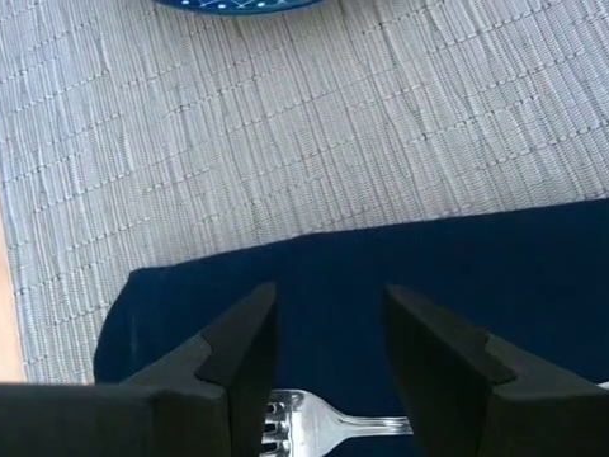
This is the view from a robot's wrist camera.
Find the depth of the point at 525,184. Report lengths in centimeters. 16.4
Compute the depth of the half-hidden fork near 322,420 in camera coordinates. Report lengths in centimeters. 15.5
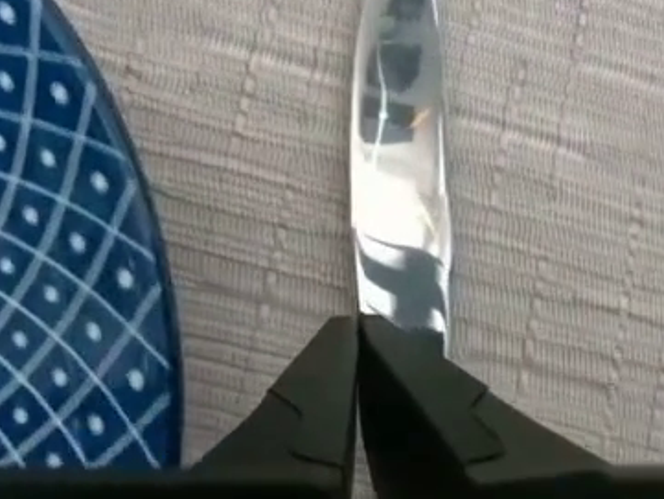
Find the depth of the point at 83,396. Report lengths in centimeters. 9.9
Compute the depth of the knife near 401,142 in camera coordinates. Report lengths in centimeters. 12.3
